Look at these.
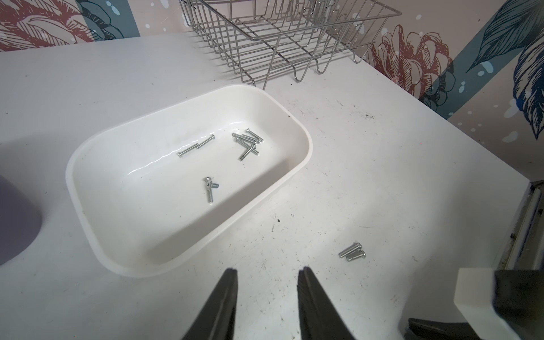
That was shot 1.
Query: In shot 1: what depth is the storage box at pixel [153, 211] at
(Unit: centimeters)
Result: approximately 23.1 cm
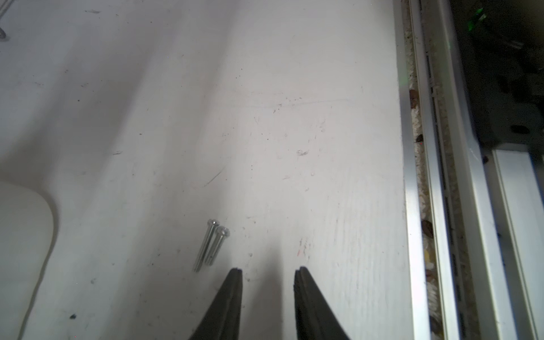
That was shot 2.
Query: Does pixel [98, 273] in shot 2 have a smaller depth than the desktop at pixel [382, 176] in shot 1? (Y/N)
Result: Y
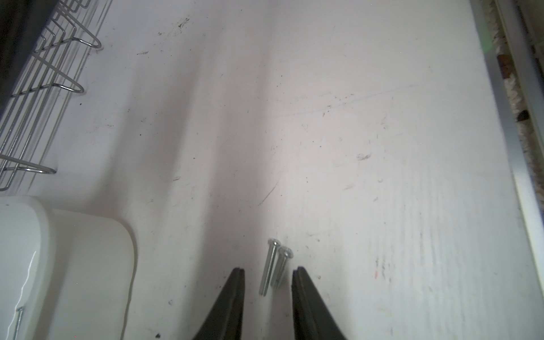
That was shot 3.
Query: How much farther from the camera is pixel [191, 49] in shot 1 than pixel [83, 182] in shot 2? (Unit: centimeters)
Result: 28.6 cm
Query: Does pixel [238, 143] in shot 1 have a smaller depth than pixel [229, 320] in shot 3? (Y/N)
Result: N
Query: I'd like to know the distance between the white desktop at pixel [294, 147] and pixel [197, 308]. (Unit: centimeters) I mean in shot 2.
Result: approximately 12.3 cm
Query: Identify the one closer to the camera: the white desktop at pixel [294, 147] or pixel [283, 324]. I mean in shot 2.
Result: pixel [283, 324]
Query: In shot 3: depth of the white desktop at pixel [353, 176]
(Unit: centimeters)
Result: approximately 12.9 cm
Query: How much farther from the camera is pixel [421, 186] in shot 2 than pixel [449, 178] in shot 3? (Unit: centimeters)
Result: 4.6 cm
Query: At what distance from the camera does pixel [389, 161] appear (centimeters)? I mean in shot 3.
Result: approximately 12.5 cm
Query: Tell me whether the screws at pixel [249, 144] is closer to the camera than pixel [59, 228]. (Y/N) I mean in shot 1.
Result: N
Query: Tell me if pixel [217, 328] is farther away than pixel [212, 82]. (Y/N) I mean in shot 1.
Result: N
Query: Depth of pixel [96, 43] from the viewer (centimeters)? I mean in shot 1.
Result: approximately 39.7 cm
